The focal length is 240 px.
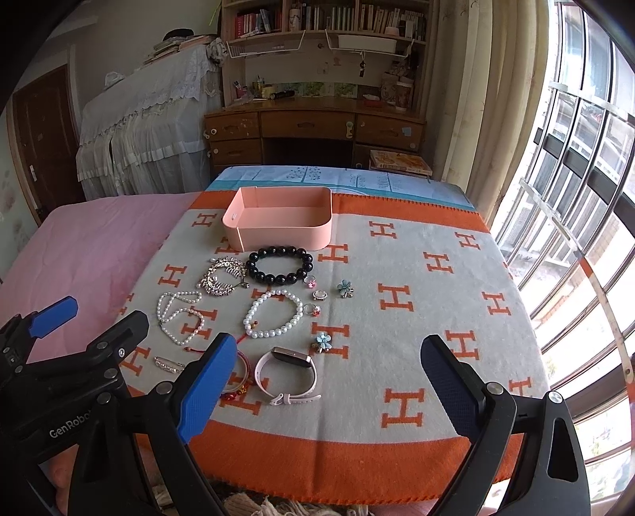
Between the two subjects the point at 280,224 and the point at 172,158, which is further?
the point at 172,158

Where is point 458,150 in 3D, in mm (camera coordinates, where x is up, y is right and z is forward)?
(419, 444, 665)

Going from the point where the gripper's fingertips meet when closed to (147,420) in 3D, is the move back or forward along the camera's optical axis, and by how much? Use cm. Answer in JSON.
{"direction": "back", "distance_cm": 7.9}

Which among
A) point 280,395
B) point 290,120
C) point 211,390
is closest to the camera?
point 211,390

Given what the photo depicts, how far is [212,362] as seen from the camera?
8.8cm

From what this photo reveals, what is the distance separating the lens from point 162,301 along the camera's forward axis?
308mm

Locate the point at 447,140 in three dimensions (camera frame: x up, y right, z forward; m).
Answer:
(0.558, 0.498, 0.821)

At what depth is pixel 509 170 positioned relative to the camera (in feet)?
1.418

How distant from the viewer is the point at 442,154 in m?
0.883

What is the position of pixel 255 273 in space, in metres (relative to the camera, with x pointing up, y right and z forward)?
(0.000, -0.105, 0.340)

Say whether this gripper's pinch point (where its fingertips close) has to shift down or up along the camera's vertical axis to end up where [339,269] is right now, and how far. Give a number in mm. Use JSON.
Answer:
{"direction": "up", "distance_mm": 43}

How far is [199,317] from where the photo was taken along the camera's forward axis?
0.296 meters

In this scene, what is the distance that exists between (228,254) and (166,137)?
4.232 ft

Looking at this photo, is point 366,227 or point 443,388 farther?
point 366,227

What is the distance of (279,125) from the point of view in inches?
42.44

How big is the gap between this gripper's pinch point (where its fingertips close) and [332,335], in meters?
0.164

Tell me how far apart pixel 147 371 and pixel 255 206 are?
0.360 metres

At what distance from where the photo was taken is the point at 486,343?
0.277 meters

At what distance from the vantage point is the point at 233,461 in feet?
0.593

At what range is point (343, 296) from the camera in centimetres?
32.7

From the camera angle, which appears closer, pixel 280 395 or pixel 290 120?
pixel 280 395

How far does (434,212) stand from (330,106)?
37.00 inches

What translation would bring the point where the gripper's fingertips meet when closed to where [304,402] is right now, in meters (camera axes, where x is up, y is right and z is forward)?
(-0.098, -0.026, 0.100)

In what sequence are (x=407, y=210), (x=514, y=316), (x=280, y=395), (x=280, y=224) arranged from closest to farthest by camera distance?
(x=280, y=395) < (x=514, y=316) < (x=280, y=224) < (x=407, y=210)

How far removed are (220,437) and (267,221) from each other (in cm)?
36.1

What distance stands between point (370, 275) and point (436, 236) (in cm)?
17.4

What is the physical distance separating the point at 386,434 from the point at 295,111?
4.224ft
